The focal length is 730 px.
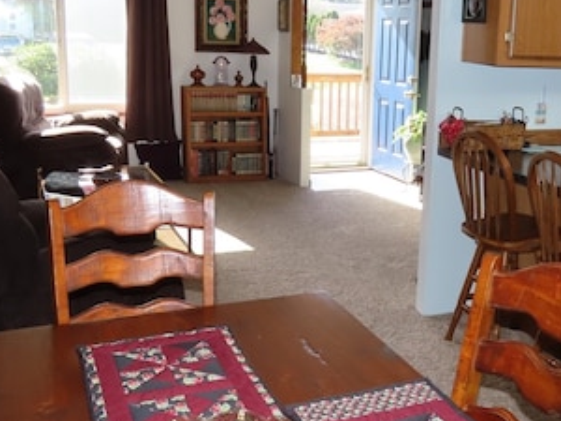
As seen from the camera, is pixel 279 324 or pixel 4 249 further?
pixel 4 249

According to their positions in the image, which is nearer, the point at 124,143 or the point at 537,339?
the point at 537,339

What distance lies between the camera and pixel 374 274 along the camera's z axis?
14.1ft

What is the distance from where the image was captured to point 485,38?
10.4ft

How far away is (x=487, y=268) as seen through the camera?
1278mm

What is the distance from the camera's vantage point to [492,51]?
3.11 meters

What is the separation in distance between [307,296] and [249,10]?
5.68 m

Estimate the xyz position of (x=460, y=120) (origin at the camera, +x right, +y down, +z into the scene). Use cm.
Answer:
(84, -42, 334)

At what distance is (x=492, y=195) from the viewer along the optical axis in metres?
2.94

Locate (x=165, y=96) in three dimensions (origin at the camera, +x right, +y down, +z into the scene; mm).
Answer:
(-1009, -1031, 6787)

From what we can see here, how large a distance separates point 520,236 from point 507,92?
93cm

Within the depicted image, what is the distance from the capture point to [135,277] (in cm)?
174

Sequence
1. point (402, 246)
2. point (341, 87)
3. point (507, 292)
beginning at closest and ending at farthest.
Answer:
point (507, 292)
point (402, 246)
point (341, 87)

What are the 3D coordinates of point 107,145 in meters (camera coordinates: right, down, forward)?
(-1.28, -0.50, 5.78)

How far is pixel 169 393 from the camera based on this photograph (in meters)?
1.32

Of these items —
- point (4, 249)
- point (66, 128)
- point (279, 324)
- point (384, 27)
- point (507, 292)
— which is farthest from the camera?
point (384, 27)

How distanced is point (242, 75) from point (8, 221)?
15.2ft

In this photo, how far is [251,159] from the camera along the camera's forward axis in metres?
7.06

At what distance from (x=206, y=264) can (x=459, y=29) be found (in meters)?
2.11

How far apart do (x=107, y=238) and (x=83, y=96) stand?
156 inches

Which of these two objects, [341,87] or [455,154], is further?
[341,87]

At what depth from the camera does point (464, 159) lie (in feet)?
9.71

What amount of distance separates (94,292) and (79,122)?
3.31 metres
